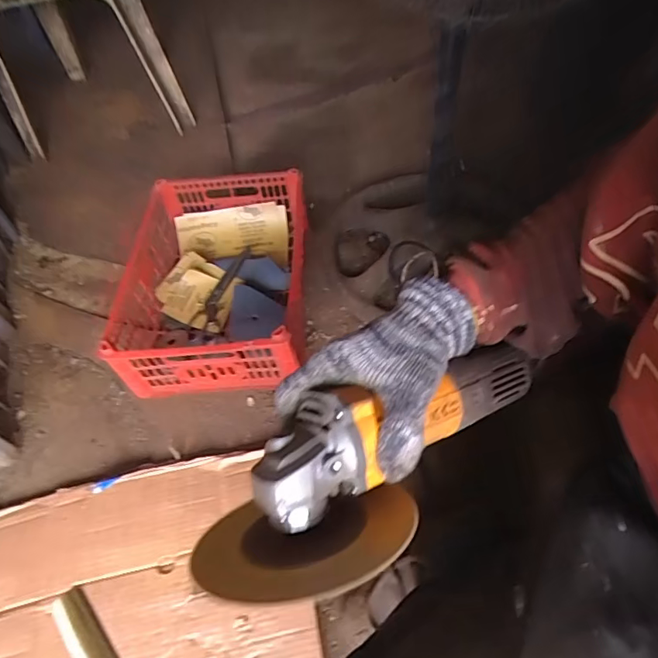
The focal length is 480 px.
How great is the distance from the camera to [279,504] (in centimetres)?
30.4

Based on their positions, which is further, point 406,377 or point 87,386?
point 87,386

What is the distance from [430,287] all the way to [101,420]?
27.67 inches

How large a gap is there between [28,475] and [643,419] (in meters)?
0.856

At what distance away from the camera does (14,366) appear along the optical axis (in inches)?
35.76

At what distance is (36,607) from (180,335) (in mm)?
454

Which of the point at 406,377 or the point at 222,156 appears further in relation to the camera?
the point at 222,156

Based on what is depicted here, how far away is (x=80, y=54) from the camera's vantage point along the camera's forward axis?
4.360ft

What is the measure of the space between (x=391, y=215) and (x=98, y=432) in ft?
2.310

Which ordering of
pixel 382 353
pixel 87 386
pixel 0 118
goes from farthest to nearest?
pixel 0 118 → pixel 87 386 → pixel 382 353

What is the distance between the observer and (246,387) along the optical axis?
857mm

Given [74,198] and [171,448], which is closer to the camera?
[171,448]

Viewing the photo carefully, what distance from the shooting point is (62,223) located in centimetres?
105.4

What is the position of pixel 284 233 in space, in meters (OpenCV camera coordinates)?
(-0.095, -0.204, 1.027)

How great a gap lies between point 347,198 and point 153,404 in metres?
0.604

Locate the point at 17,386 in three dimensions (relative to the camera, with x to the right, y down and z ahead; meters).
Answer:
(-0.565, 0.104, 0.886)

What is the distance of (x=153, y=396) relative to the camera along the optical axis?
85.6cm

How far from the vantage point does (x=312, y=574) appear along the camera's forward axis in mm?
285

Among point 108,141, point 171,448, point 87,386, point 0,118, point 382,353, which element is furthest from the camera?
point 108,141

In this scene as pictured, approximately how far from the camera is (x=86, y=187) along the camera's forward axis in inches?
41.22

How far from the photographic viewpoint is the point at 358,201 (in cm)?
110.8

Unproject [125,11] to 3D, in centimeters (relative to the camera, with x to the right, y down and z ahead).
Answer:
(-44.4, -69.3, 104.4)

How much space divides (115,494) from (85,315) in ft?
1.275
